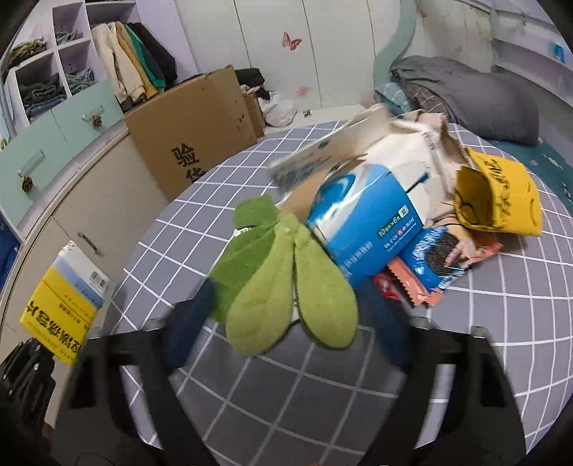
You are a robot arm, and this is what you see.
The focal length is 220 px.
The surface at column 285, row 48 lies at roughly 106.3 centimeters from the camera.
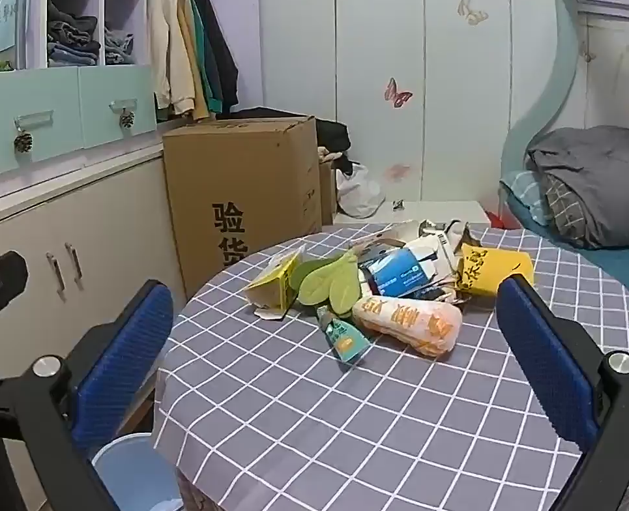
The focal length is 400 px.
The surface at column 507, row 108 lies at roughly 157.6 centimeters from the camera.
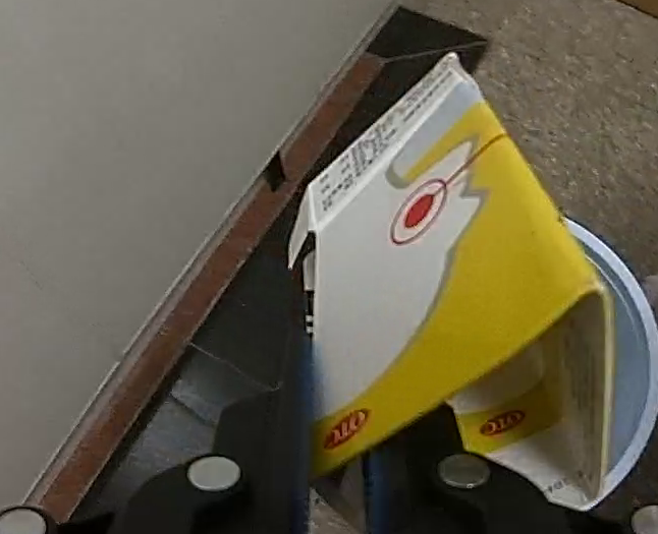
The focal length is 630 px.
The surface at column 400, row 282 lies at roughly 11.0 centimeters from the camera.
